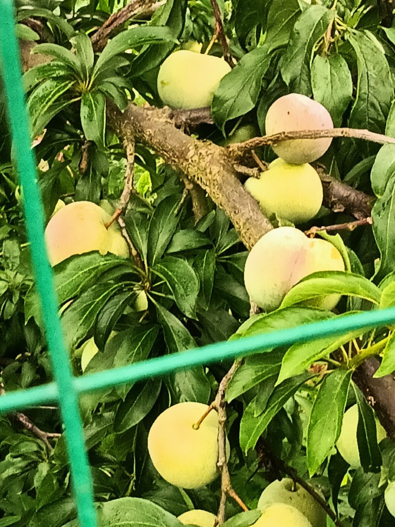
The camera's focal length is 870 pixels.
Q1. From the image, estimate how long the small twig at (222, 442) really is.
A1. about 4 in

Q2. What gripper opening do I need for the unripe green plum at (287, 266)?
A2. about 2 in

Q3. How wide does the thick branch at (194, 166) measure?
A3. about 1 in

